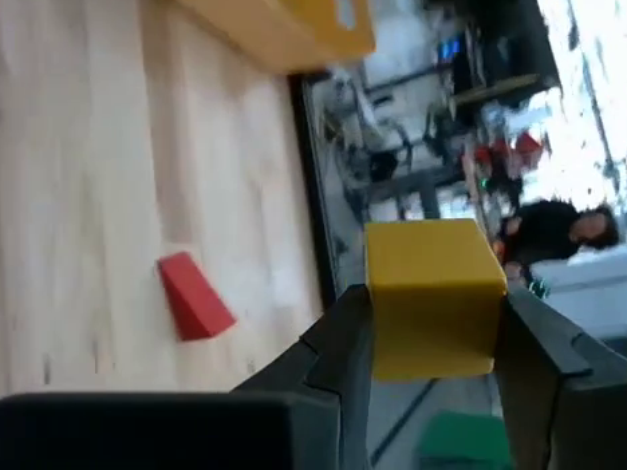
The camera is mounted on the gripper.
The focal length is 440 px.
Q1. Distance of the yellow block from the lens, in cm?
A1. Approximately 9.8 cm

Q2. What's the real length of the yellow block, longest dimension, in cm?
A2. Approximately 4.1 cm

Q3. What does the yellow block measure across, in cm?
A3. Approximately 2.9 cm

